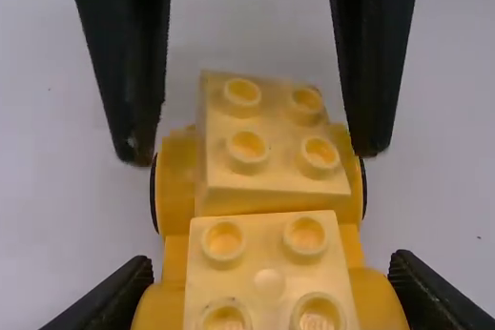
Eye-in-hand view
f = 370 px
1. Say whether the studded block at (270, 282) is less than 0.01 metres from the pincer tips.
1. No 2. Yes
1. No
